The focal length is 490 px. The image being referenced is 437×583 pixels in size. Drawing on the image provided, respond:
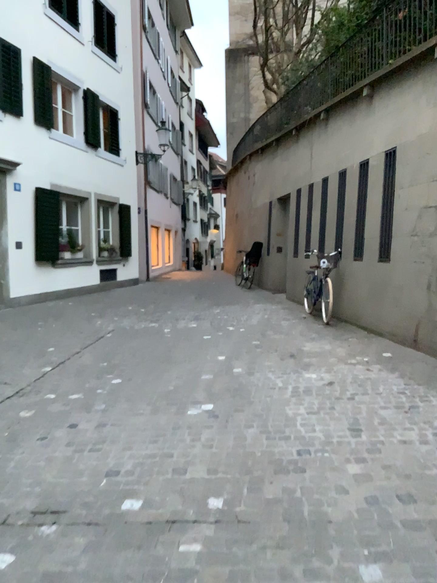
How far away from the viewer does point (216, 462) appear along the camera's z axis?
300 cm

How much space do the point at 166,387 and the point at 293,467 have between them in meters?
2.02

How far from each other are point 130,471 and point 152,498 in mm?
384

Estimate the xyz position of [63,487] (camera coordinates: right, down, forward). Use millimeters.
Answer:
(-870, 1143, 2771)

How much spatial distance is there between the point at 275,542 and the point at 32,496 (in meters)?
1.38

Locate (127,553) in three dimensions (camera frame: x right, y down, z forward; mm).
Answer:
(-391, 1163, 2125)

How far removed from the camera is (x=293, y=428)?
11.5 feet

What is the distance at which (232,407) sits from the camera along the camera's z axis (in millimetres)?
4020

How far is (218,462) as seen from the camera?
300cm

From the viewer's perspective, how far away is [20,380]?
4.98 meters

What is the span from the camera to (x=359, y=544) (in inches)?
84.1

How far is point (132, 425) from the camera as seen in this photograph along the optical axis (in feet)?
12.1

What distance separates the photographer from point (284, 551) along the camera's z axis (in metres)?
2.11

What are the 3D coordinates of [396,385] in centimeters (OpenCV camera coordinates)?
(162, 90, 444)

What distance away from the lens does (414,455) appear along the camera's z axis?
9.80ft
